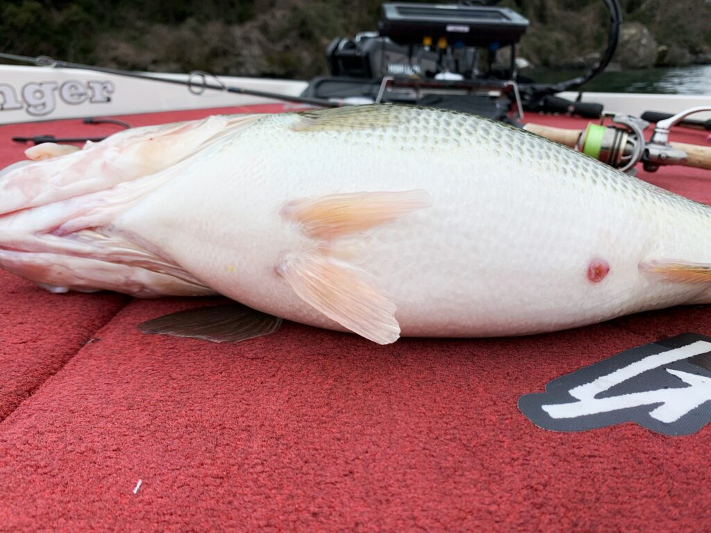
How much jaw opening does the fishing reel near 615,141 require? Use centimetres.
The fishing reel near 615,141 has a width of 6.5 cm.
Estimate depth: the fishing reel near 615,141. Use centimetres.
The distance from the camera to the fishing reel near 615,141 comes out to 61.8 cm.
